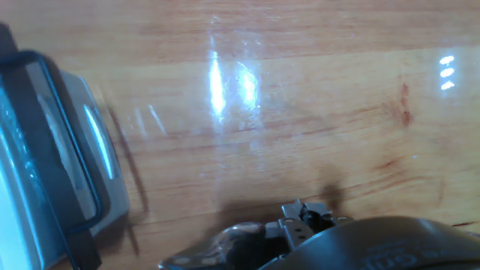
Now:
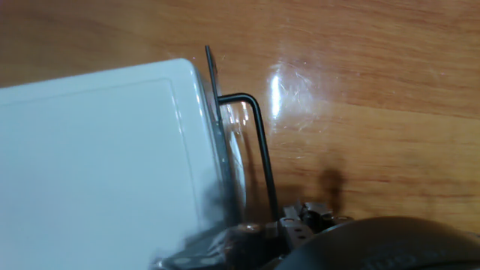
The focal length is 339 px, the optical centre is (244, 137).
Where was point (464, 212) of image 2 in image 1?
[331, 143]
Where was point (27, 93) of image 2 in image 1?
out of view
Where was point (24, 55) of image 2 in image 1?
out of view
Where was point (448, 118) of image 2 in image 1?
[300, 58]
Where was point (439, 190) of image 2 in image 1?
[305, 126]
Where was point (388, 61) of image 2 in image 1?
[236, 13]
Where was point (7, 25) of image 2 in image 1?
out of view
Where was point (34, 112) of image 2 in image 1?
out of view
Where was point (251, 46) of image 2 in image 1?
[96, 15]
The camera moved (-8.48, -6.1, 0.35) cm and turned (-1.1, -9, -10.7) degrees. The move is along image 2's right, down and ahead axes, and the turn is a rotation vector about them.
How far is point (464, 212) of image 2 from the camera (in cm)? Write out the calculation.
In image 1: (331, 143)
Lens distortion: small
With the camera's turn undone = (331, 143) rotated by (1.1, 9, 10.7) degrees = (388, 159)
Disparity in x = 388 − 464 = -76 px
Pixels from centre = 388 − 244 = 144 px
Depth = (focal length × move right − pixels from centre × move ahead) / disparity = (339 × (-8.48) − 144 × 0.35) / (-76) = (-2874.72 − 50.4) / (-76) = -2925.12 / (-76) = 38.5 cm
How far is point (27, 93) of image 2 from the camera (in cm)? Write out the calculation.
In image 1: out of view, so can't triangulate
Estimated depth ≈ 20.4 cm
